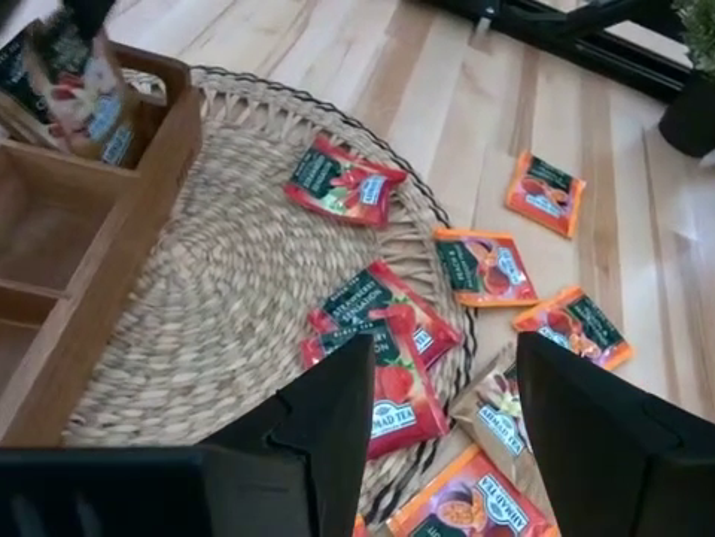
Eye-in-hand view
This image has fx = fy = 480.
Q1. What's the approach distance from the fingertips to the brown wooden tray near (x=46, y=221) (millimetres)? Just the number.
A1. 164

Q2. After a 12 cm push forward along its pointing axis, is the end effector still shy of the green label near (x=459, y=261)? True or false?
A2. true

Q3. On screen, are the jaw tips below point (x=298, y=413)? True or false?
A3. false

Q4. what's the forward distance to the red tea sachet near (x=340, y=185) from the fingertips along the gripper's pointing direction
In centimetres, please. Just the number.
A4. 25.3

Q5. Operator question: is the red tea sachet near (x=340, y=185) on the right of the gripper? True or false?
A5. false

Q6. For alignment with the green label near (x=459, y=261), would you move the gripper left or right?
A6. right

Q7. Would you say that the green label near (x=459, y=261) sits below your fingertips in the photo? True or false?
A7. false

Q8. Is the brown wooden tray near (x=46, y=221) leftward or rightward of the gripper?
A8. left

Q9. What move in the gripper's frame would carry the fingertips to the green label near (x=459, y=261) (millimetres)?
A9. 27 right, 54 down, 229 forward

